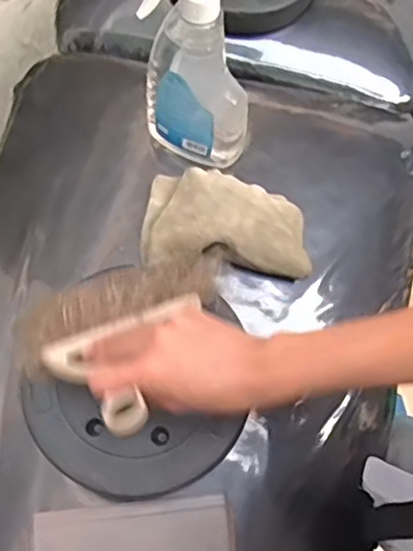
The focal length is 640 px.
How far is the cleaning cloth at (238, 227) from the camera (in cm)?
57.3
